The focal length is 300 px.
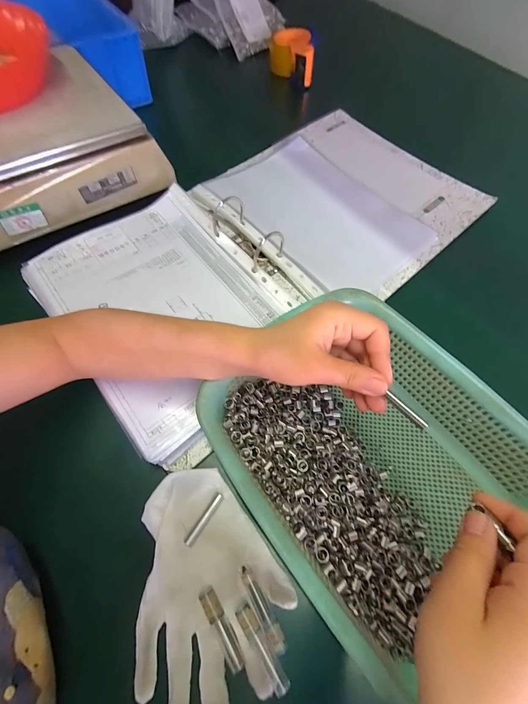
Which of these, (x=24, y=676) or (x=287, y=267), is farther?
(x=287, y=267)

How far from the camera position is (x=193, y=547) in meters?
0.27

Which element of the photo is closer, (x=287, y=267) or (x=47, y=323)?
(x=47, y=323)

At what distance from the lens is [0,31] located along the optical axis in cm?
36.5

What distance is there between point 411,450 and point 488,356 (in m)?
0.26

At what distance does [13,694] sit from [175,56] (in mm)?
993

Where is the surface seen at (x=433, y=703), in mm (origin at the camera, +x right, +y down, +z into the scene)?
(79, 164, 141)

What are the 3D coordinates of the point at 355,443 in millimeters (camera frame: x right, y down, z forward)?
(94, 94, 313)

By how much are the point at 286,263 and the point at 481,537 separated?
33.4 cm

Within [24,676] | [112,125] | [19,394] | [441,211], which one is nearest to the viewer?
[24,676]

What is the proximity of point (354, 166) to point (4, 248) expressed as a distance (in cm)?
57.5

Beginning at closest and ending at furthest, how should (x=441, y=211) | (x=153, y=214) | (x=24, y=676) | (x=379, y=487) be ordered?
1. (x=24, y=676)
2. (x=379, y=487)
3. (x=153, y=214)
4. (x=441, y=211)

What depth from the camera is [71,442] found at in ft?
1.12

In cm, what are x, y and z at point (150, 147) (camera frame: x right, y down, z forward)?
(-14.8, -26.7, 39.5)

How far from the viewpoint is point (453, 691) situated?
0.14m

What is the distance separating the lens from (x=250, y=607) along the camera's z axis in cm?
24.9

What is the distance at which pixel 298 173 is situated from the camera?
50.2 cm

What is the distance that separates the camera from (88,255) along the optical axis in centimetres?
38.7

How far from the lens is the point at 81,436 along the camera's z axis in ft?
1.14

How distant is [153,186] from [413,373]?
42.6 centimetres

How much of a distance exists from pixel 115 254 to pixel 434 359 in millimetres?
397

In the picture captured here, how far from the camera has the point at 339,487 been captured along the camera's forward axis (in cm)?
28.1

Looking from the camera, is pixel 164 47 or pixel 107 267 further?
pixel 164 47
